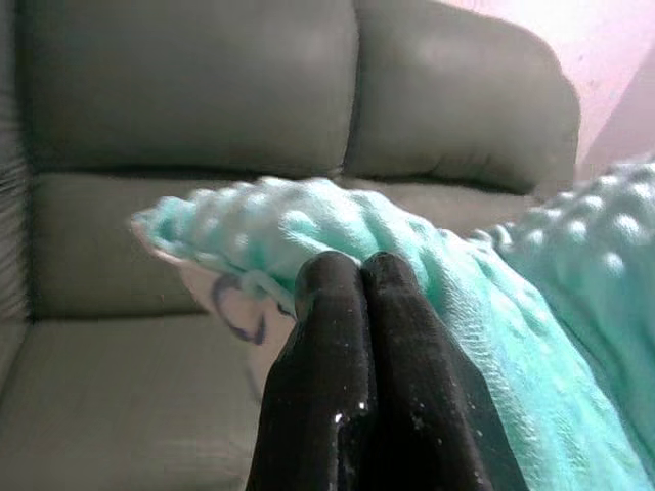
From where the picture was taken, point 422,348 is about 63 millimeters away.
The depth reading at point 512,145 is 907 millimeters.
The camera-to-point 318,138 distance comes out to 799 millimeters.
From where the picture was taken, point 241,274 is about 134 millimeters away.
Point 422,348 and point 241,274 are 84 millimeters apart.
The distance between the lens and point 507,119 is 876 millimeters.
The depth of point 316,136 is 796 millimeters.
